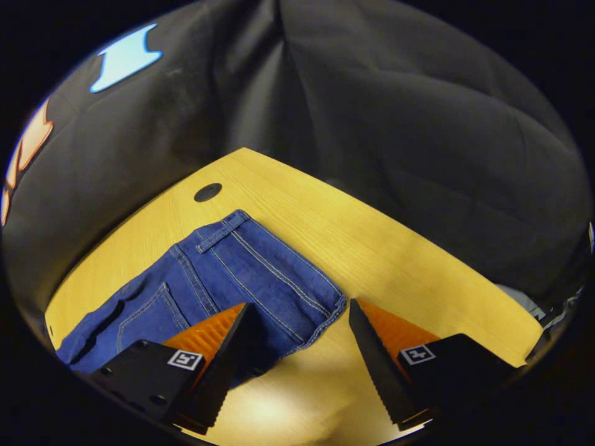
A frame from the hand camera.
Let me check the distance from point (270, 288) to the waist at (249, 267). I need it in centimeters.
3.5
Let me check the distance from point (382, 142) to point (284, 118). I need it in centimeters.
27.4
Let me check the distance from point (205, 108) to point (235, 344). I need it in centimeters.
47.9
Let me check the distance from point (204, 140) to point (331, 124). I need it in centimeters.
34.6
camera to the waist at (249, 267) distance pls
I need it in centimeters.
18.7
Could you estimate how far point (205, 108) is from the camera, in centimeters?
33.8
